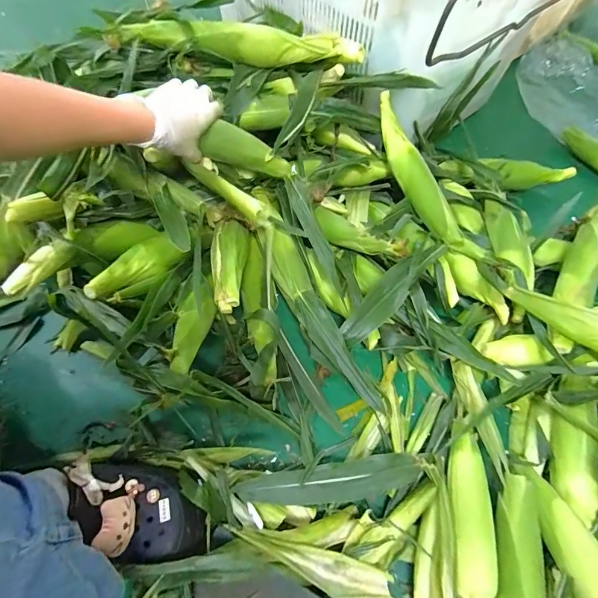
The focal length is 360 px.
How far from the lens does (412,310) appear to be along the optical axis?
0.580 meters

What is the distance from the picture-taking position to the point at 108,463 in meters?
0.487

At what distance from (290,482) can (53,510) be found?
0.865ft

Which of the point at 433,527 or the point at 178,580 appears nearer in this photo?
the point at 178,580

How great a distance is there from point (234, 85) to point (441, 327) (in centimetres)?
51.1

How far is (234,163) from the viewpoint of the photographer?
572 mm

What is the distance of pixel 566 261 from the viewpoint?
618 mm

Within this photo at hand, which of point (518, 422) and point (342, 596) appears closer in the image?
point (342, 596)

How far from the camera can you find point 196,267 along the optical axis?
1.729 ft

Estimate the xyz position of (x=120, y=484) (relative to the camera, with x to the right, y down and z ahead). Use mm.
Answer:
(-215, 223, 431)

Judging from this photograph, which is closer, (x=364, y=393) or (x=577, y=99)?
(x=364, y=393)

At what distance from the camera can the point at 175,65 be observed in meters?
0.562

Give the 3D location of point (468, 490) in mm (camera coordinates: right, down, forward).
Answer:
(224, 254, 476)

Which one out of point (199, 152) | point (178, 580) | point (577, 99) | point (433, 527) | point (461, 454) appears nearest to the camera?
point (178, 580)

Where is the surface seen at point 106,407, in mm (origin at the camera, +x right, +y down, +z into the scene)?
(-288, 162, 537)

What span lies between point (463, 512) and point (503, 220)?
18.81 inches

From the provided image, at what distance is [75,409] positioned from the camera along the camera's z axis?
54.3cm

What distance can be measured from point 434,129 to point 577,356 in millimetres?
494

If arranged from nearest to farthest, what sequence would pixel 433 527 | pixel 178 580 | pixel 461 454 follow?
1. pixel 178 580
2. pixel 433 527
3. pixel 461 454

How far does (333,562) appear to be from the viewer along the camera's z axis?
43.5 cm

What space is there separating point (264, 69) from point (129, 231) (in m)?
0.350

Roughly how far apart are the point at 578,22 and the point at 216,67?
1133 mm

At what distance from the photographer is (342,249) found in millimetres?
625
